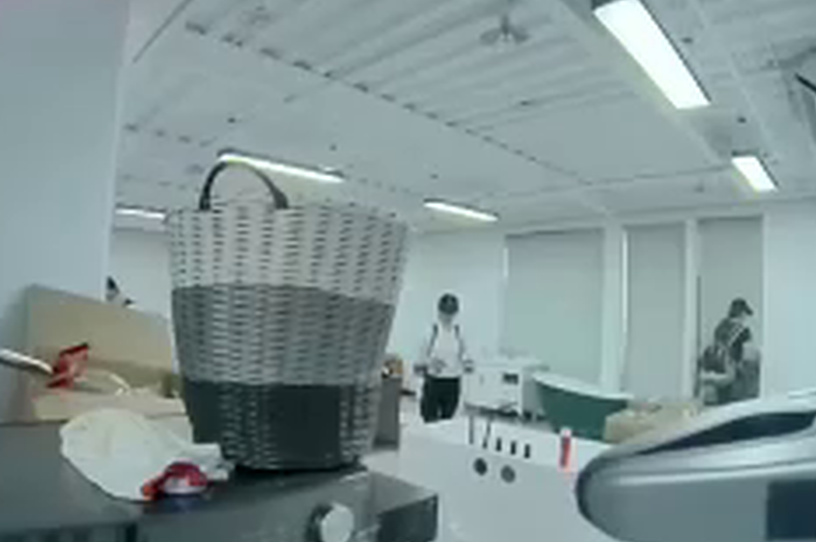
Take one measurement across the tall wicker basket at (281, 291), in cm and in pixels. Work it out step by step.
Physical size: about 35.4 cm
Opposite edges: (172, 302), (386, 340)
Size in pixels = sqrt((386 - 172)^2 + (340 - 302)^2) = 217 px
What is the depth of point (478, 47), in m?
2.822
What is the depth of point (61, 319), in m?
1.766
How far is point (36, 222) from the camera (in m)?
1.796
